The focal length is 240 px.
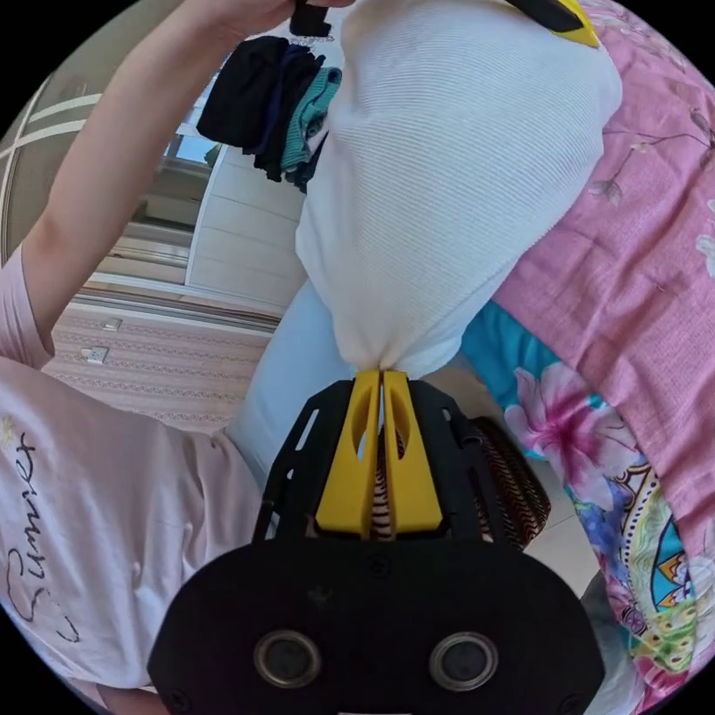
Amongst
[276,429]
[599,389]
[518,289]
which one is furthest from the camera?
[276,429]

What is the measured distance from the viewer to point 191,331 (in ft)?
5.590

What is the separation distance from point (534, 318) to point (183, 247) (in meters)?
3.419

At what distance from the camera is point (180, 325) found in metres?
1.669

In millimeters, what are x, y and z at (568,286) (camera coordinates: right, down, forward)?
(171, -62, 149)

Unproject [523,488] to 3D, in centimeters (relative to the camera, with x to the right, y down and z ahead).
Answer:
(56.1, 44.2, 63.6)

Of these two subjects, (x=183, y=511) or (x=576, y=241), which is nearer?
(x=576, y=241)

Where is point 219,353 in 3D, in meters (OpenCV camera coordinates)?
(-1.057, -0.045, 1.728)

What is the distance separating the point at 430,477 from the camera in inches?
2.56

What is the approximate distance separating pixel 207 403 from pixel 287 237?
127.6 centimetres

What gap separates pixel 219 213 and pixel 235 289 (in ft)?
2.037

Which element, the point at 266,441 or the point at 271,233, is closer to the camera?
the point at 266,441

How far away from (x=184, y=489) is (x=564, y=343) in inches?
17.31

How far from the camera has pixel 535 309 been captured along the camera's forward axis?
0.600 feet

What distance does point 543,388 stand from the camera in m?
0.189

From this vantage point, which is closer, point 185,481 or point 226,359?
point 185,481

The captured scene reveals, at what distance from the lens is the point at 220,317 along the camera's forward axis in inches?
75.31

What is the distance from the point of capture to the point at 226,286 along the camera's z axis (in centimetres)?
177.4

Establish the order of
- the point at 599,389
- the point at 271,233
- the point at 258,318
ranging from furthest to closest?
the point at 258,318 > the point at 271,233 > the point at 599,389

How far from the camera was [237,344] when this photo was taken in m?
1.883

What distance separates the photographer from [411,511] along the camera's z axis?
5.7 cm

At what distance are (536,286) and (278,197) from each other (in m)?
1.776
